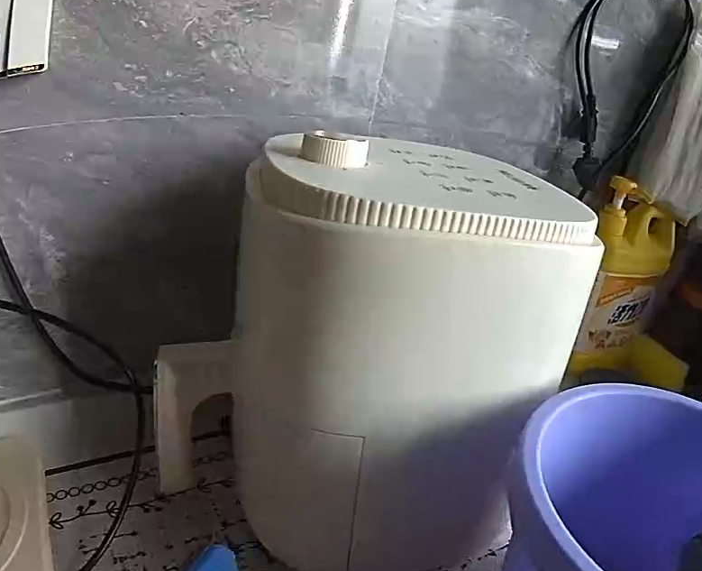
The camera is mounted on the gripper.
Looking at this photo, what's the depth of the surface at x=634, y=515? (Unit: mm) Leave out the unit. 311
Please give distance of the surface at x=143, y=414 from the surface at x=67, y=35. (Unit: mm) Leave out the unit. 300
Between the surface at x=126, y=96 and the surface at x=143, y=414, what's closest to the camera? surface at x=126, y=96
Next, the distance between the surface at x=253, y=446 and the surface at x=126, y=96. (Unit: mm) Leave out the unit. 255
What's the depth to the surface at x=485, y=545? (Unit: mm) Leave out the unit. 359
